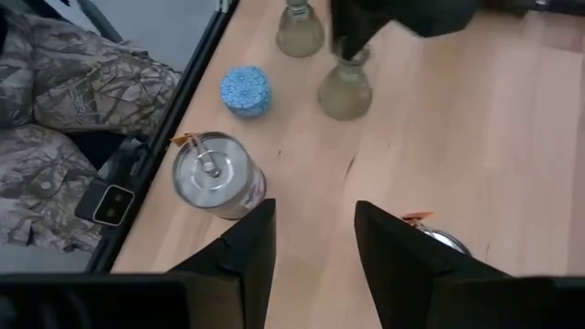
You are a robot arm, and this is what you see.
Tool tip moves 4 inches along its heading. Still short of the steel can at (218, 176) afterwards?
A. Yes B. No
A
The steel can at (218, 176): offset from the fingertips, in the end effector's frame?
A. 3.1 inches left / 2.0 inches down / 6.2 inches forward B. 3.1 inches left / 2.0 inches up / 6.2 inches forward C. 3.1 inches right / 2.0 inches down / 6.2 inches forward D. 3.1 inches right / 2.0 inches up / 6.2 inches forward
A
